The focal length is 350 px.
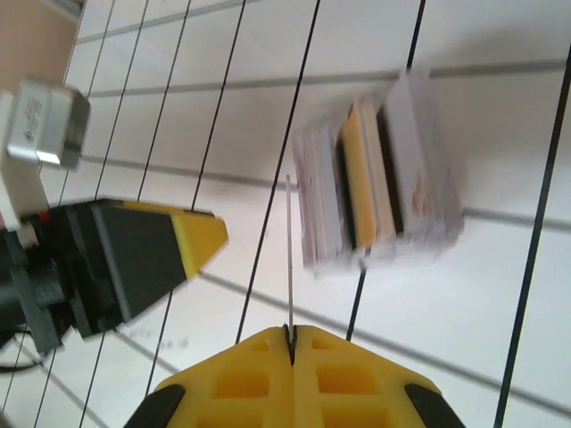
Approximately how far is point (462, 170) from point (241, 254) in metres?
0.20

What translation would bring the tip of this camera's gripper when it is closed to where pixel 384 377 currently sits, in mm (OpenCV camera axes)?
(16, -5, -29)

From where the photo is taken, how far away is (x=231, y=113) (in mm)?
369

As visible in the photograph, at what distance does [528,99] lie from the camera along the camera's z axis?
223mm

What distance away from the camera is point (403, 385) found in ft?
0.20

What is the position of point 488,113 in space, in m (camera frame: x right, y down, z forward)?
(0.136, -0.070, 0.234)

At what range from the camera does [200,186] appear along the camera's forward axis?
37.6cm

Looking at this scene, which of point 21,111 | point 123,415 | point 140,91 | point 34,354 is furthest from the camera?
point 34,354

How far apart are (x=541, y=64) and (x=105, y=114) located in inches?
20.37

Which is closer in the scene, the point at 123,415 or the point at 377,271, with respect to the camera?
the point at 377,271

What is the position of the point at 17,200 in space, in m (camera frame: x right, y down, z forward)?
(-0.133, -0.009, 0.173)

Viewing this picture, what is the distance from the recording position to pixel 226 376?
70mm

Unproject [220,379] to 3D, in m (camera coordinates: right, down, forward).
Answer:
(-0.013, 0.032, 0.069)

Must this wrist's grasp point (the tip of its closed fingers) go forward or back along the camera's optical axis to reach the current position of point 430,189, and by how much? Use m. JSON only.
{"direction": "forward", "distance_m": 0.084}

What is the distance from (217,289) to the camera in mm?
338

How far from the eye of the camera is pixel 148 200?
421mm

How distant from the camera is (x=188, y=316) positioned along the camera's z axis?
35.3cm

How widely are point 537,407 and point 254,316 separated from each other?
204 mm

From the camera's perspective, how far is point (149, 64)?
1.542 feet

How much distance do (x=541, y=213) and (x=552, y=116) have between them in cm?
6.1

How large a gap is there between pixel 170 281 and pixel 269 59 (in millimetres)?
262

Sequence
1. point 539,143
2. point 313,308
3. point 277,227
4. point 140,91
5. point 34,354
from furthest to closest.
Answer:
1. point 34,354
2. point 140,91
3. point 277,227
4. point 313,308
5. point 539,143

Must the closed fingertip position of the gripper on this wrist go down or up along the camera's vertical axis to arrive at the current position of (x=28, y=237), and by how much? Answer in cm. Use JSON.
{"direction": "up", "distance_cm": 2.5}

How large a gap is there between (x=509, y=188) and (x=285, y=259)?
172 mm

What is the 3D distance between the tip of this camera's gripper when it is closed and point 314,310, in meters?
0.19

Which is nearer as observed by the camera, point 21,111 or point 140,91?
point 21,111

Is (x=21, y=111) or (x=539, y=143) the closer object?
(x=21, y=111)
